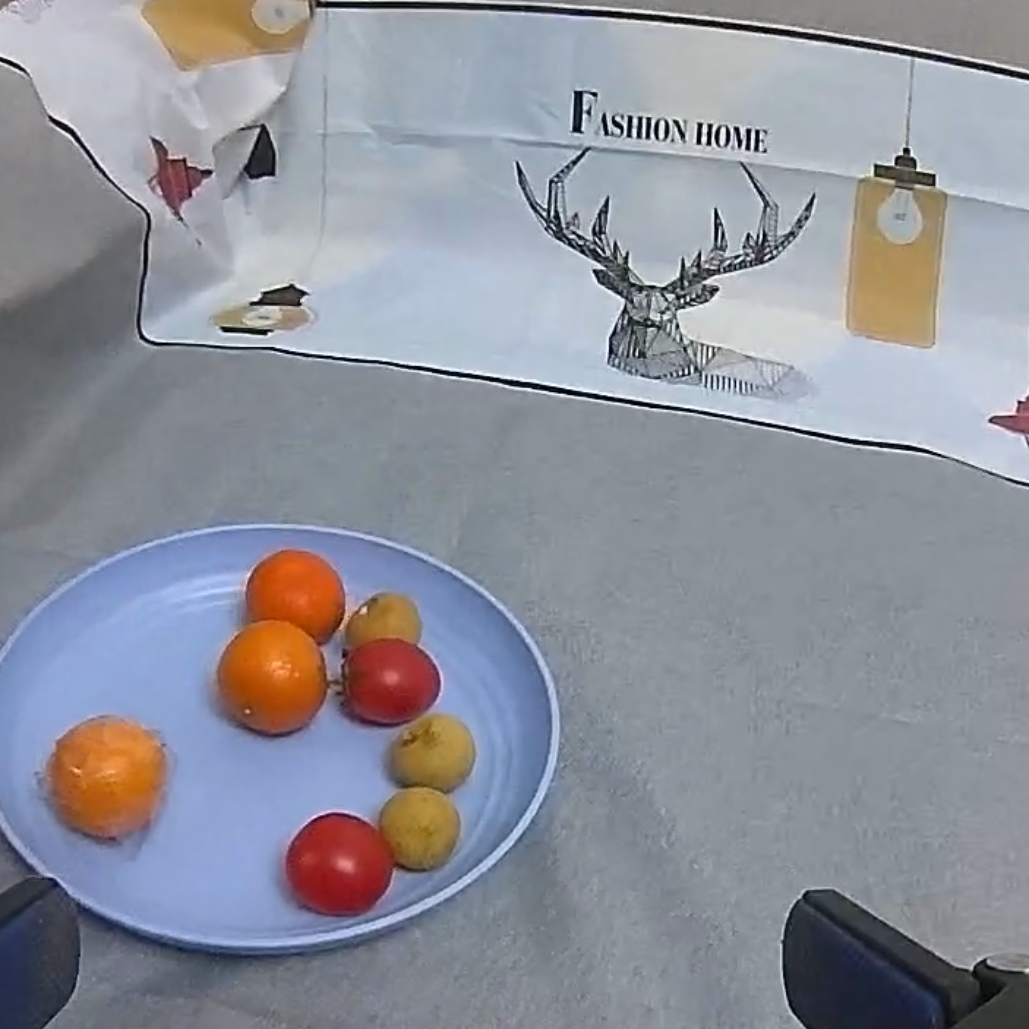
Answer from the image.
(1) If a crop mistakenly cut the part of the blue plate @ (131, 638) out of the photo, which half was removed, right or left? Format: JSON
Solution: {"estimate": "left"}
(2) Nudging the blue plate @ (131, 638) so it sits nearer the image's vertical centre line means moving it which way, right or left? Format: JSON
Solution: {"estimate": "right"}
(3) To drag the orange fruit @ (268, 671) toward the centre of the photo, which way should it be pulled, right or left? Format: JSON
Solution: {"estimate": "right"}
